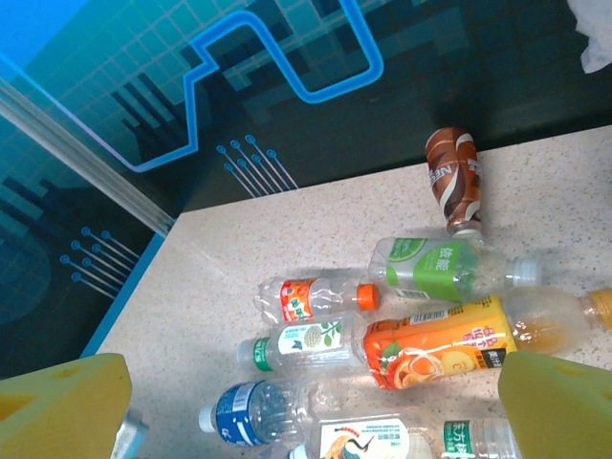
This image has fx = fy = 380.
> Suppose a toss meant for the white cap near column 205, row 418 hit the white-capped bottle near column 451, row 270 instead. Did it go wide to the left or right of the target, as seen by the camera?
right
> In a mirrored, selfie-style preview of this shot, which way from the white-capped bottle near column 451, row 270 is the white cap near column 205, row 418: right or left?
right
